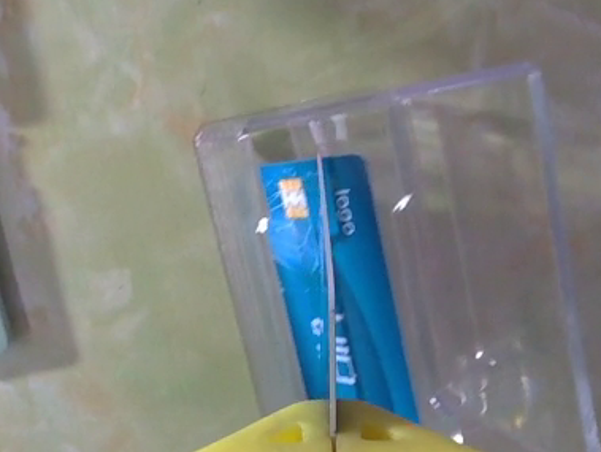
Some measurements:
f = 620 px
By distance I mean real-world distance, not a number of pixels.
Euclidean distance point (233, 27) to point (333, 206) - 6.9 cm
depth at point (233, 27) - 18.5 cm
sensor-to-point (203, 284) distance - 20.0 cm
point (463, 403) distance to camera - 21.1 cm
